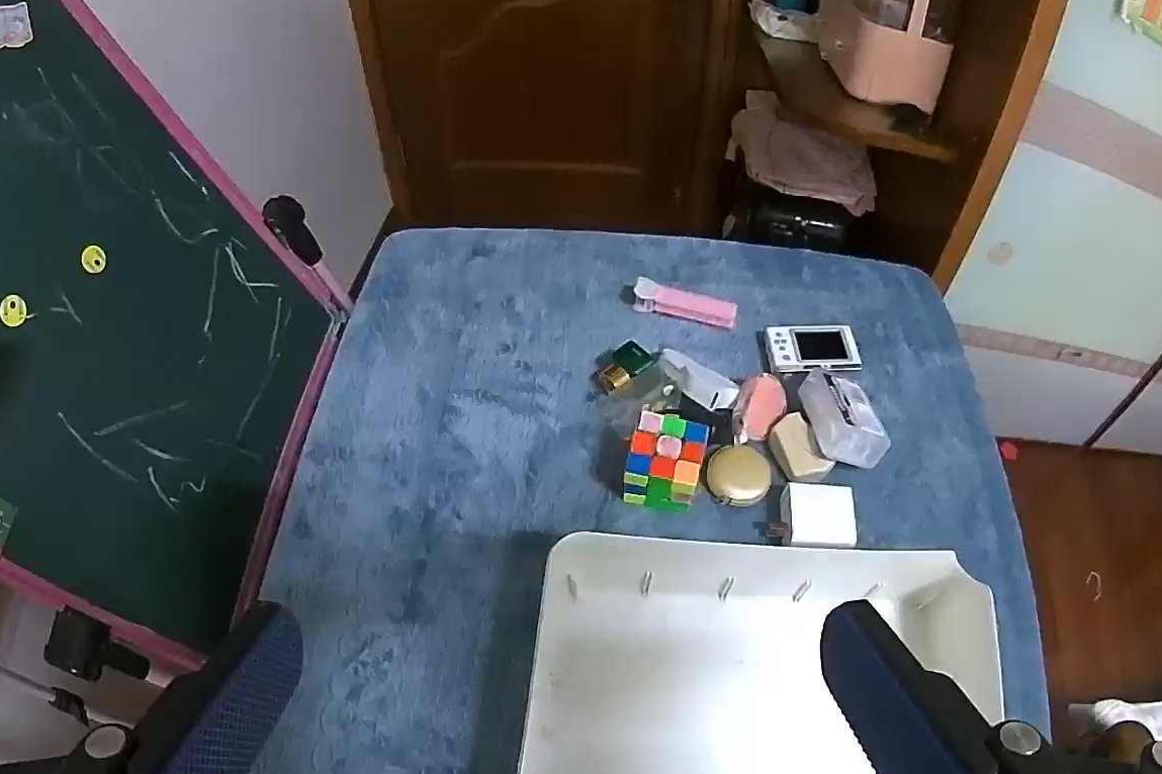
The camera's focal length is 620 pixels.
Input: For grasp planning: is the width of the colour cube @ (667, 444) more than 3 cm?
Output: Yes
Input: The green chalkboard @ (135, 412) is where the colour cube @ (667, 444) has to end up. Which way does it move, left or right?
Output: Left
